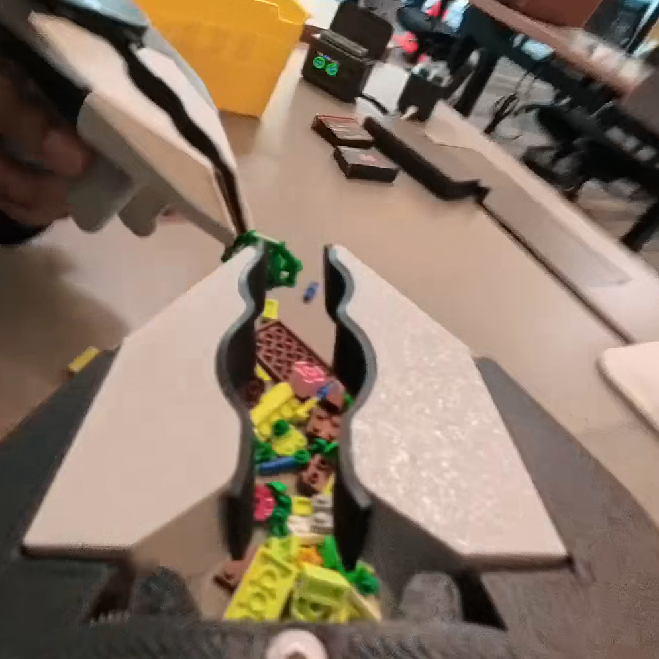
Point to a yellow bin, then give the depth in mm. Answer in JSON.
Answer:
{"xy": [185, 4], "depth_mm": 387}

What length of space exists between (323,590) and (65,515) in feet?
0.472

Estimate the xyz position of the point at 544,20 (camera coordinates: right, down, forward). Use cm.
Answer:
(84.8, -125.9, 211.5)

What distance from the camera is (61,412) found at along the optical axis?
80 mm

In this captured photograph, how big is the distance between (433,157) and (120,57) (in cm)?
40.0

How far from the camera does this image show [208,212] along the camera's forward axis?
17.0cm

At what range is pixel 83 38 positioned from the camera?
179mm

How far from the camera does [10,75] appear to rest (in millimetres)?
186

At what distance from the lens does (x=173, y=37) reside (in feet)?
1.324

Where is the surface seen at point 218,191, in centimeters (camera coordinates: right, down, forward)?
(-3.8, -4.8, 17.3)

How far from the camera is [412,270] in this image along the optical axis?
1.326 ft

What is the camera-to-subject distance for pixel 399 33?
13.309 ft

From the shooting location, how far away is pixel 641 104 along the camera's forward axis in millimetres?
393
